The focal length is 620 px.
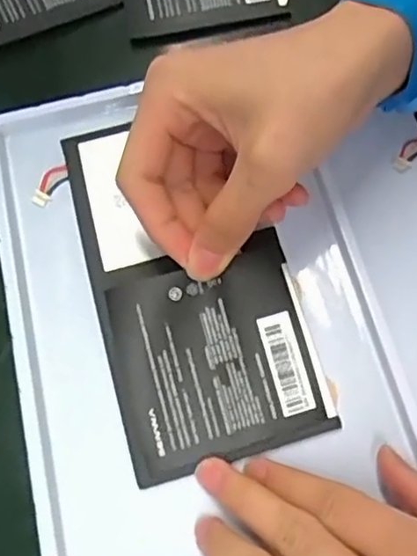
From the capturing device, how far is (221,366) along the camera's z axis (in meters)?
0.273

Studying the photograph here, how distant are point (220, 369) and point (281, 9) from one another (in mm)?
204

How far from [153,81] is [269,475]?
0.543 feet

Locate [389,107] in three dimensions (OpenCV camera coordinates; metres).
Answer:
(0.086, -0.081, 0.288)

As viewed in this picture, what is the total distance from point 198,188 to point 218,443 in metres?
0.113

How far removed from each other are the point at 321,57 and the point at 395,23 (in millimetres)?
33

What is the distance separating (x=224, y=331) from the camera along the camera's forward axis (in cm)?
27.3

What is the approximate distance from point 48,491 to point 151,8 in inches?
9.92

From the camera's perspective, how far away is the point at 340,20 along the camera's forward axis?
24.7cm

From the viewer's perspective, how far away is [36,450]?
0.267 m

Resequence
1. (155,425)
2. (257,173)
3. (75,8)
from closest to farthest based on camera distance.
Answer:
(257,173) → (155,425) → (75,8)

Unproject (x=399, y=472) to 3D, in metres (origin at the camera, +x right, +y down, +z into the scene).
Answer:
(0.075, 0.076, 0.245)

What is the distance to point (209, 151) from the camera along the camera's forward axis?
0.945 ft

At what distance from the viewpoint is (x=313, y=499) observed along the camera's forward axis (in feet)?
0.775

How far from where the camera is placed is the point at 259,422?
26.9 cm

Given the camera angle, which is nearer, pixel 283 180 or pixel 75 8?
pixel 283 180

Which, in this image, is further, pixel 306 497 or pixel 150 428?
pixel 150 428

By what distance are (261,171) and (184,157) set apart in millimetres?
58

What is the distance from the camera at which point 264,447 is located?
0.269 meters

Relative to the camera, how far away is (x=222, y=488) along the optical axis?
0.255m

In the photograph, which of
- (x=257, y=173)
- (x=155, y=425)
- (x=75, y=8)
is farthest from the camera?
(x=75, y=8)

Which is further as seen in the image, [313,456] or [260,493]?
[313,456]

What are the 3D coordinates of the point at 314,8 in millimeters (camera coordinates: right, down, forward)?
(60, -153, 341)
